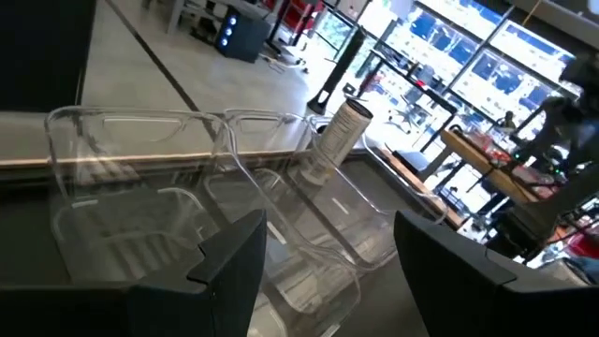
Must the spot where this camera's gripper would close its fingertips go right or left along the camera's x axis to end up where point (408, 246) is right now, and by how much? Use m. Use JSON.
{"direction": "right", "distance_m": 0.023}

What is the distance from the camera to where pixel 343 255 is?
45.3 cm

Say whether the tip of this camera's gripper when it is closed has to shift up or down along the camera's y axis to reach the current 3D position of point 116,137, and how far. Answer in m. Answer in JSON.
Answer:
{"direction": "up", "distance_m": 0.053}

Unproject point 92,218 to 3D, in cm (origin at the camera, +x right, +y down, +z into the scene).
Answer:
(-20.9, 4.7, 29.9)

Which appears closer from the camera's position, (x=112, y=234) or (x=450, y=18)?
(x=112, y=234)

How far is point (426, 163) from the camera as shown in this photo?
7.688ft

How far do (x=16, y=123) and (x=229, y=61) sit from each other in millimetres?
2119

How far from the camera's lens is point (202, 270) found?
6.2 cm

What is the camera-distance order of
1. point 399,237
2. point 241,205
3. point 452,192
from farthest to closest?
point 452,192
point 241,205
point 399,237

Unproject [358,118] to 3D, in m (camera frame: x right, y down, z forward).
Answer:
(0.089, -0.084, 0.479)

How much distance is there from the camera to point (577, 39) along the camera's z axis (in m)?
3.206

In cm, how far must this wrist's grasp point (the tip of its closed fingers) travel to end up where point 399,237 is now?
2.4

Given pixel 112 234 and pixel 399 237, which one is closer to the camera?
pixel 399 237

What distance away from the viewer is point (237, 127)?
0.425 meters

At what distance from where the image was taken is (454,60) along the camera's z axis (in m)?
3.609

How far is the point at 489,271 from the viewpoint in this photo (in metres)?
0.063

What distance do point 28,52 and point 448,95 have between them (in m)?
3.837

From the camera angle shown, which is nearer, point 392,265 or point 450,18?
point 392,265

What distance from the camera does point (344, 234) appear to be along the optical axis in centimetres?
49.6

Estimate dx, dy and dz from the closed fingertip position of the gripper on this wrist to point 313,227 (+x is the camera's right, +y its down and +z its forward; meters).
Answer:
(0.006, 0.067, 0.357)

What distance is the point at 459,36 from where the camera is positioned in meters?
3.539

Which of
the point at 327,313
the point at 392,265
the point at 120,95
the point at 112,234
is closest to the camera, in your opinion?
the point at 112,234

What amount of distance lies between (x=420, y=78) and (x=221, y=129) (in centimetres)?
392.2

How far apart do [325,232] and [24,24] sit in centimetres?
148.8

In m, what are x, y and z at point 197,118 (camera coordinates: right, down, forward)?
(-0.116, -0.059, 0.333)

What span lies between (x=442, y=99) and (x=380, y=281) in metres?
3.514

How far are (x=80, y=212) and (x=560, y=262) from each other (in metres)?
0.641
